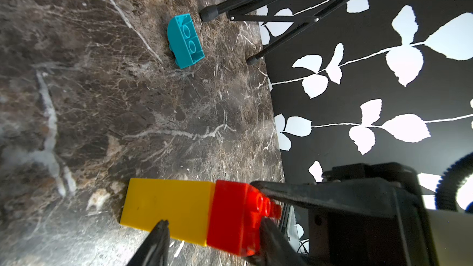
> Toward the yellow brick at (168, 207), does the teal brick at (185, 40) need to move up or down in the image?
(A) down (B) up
A
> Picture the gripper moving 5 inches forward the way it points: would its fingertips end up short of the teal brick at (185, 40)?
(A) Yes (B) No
A
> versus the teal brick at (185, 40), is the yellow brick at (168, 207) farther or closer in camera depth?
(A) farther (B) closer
B
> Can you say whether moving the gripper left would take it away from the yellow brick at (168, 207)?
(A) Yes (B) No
B
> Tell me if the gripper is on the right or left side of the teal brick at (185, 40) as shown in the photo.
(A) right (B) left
A
